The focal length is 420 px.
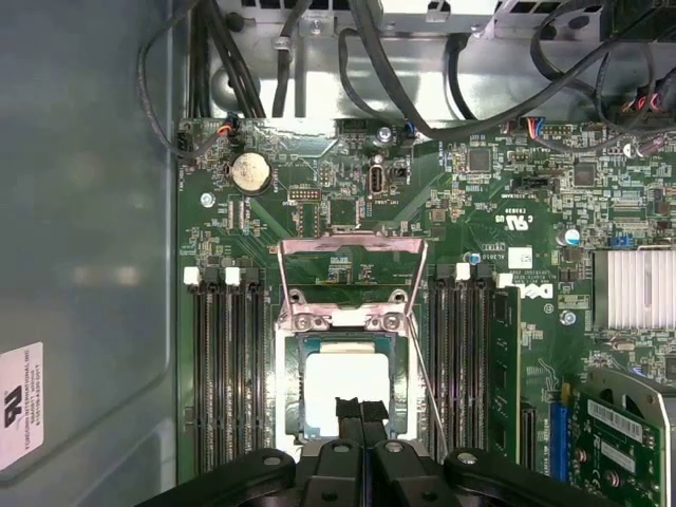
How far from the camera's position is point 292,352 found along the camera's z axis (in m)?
0.22

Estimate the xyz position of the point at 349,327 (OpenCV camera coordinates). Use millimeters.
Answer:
(6, 37, 221)

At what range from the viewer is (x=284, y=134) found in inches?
8.88

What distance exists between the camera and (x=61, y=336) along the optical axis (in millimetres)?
132

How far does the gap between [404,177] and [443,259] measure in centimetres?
4.9

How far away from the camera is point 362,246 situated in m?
0.22

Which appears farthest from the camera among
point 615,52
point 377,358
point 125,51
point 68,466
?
point 615,52

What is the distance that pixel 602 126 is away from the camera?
22.9 cm

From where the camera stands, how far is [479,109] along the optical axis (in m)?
0.24

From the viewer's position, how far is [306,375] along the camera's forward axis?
218mm

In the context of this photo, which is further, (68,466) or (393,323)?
(393,323)

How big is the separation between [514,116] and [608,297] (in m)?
0.11

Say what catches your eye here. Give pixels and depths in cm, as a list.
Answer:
- green circuit board (496, 190): 22.8 cm
- pale silver-white square cpu (345, 382): 21.7 cm
- dark metal-framed socket (289, 391): 22.4 cm

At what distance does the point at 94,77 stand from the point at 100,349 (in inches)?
3.93

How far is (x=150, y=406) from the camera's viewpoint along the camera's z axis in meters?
0.20

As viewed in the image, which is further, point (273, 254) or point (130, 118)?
point (273, 254)

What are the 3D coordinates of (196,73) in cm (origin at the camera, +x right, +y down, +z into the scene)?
(-8.1, -10.7, 23.9)

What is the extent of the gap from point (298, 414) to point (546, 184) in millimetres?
180
